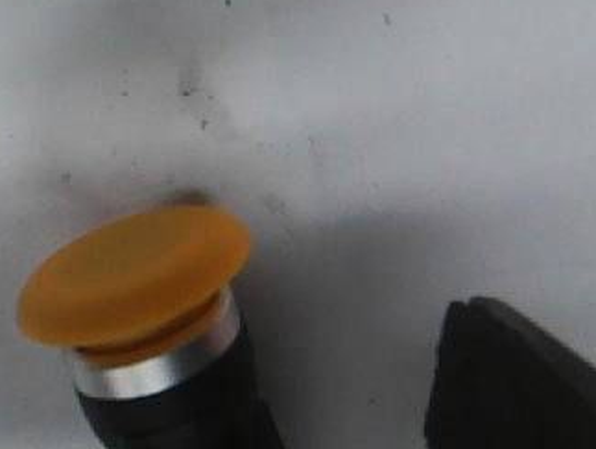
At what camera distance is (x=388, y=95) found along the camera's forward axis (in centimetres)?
16.9

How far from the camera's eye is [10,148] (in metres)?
0.157

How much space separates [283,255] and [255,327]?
1.5cm

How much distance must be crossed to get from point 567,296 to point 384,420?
42mm

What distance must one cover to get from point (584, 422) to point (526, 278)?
93 mm

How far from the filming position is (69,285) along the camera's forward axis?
0.133 metres

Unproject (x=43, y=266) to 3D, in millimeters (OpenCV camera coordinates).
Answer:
(-41, 7, 145)

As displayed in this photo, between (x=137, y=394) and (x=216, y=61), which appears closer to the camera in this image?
(x=137, y=394)

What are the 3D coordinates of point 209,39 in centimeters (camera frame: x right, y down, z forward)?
(-1.6, -3.3, 16.0)

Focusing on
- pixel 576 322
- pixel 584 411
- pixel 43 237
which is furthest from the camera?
pixel 576 322

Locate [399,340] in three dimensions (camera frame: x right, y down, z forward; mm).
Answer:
(19, 22, 178)

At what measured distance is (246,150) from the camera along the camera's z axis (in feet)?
0.543

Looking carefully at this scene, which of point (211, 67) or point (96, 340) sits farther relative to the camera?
point (211, 67)

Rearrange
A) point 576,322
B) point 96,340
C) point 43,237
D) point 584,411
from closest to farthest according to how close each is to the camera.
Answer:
1. point 584,411
2. point 96,340
3. point 43,237
4. point 576,322

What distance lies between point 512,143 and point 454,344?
75 millimetres

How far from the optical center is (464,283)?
0.586 feet

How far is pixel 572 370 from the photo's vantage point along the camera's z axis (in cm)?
9.7

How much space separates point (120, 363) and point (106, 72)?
5.4 centimetres

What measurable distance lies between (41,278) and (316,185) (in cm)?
5.5

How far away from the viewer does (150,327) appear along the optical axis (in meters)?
0.128

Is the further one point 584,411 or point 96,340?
point 96,340

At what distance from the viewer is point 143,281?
0.130 m

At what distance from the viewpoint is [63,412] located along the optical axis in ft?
0.552
